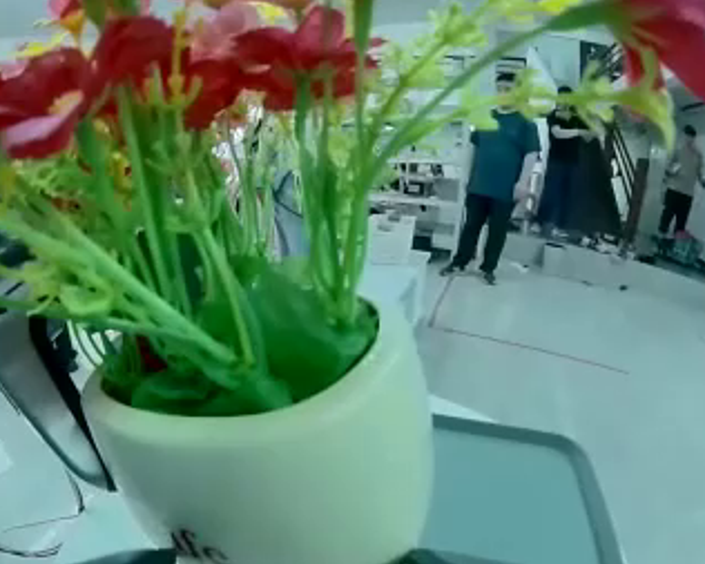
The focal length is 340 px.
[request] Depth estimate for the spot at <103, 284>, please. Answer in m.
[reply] Maybe 0.057 m.
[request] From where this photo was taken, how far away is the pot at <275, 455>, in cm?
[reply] 5.6 cm or so.
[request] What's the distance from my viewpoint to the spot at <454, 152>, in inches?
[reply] 138.2 in or so.
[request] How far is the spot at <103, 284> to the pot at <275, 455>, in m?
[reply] Straight line: 0.049 m.
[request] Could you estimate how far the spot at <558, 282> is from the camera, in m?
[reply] Depth: 3.305 m.
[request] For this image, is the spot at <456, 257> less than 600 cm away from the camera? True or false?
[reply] true
